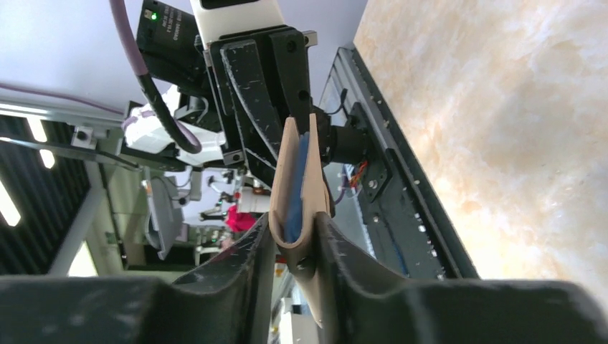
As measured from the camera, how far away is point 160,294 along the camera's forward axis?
0.118 feet

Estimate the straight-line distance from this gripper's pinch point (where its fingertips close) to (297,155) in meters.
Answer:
0.030

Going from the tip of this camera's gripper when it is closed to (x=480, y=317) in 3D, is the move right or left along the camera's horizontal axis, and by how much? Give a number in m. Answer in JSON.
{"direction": "right", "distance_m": 0.022}

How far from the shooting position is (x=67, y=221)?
413.1 centimetres

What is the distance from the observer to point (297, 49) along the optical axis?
202mm

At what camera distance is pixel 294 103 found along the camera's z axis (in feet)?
0.677

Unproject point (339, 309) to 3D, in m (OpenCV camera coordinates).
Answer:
(0.008, 0.031, 0.071)

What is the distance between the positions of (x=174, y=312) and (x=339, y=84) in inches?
27.62

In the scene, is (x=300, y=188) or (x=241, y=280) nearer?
(x=241, y=280)

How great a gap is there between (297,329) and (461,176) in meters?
0.483

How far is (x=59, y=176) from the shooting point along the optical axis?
385.4 cm

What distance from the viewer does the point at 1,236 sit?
3.097m

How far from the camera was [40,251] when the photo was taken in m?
3.678

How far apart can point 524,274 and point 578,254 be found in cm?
4.5

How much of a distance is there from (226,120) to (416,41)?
1.050 ft

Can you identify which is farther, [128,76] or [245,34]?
[128,76]

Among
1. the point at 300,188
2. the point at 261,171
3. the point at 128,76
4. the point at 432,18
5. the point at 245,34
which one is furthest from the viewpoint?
the point at 128,76

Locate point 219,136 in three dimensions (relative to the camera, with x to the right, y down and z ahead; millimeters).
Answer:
(-132, -59, 483)

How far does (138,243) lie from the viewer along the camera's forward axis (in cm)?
469.7

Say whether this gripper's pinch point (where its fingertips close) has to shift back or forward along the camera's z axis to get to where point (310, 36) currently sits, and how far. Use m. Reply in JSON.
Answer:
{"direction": "forward", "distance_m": 0.068}

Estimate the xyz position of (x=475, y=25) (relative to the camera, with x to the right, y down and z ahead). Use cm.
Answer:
(18.1, -15.7, 32.4)

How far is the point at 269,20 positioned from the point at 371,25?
0.433m

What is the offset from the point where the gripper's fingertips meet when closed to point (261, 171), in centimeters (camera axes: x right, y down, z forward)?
(-2.9, -2.2, 9.0)

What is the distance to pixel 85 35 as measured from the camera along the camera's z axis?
0.638m

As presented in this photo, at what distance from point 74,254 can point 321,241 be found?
16.584 feet

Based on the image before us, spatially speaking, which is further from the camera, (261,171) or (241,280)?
(261,171)

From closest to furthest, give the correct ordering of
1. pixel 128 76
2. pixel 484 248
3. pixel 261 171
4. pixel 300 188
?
pixel 300 188, pixel 261 171, pixel 484 248, pixel 128 76
